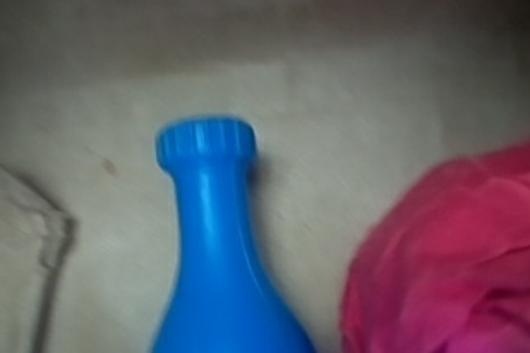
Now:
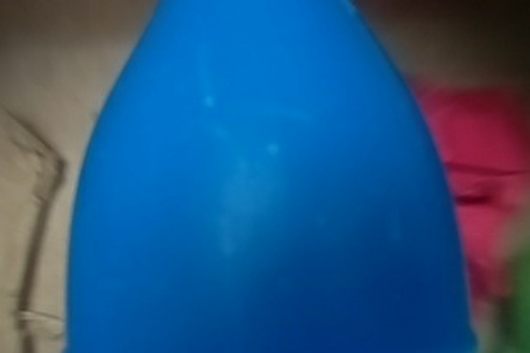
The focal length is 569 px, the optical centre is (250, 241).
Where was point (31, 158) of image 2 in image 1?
[35, 219]
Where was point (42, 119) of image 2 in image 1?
[45, 172]
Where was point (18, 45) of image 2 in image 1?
[15, 88]
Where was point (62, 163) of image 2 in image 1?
[71, 223]
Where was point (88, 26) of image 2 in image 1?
[95, 61]
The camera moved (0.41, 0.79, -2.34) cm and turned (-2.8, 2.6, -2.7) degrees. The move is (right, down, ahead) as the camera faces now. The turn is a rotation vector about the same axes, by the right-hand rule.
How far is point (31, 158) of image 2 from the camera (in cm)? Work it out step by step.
Match in image 1: (35, 219)
Lens distortion: small
With the camera's turn undone = (35, 219) rotated by (2.8, -2.6, 2.7) degrees = (6, 179)
Shift in x = 6 - 31 = -25 px
Pixels from centre = 6 - 250 = -244 px
Depth = (focal length · move right - pixels from centre · move ahead) / shift = (569 · 0.41 - (-244) · (-2.34)) / (-25) = (233.29 - 570.96) / (-25) = -337.67 / (-25) = 13.5 cm
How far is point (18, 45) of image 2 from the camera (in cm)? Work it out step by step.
Match in image 1: (15, 88)
Lens distortion: too large to triangulate
Depth ≈ 13.8 cm
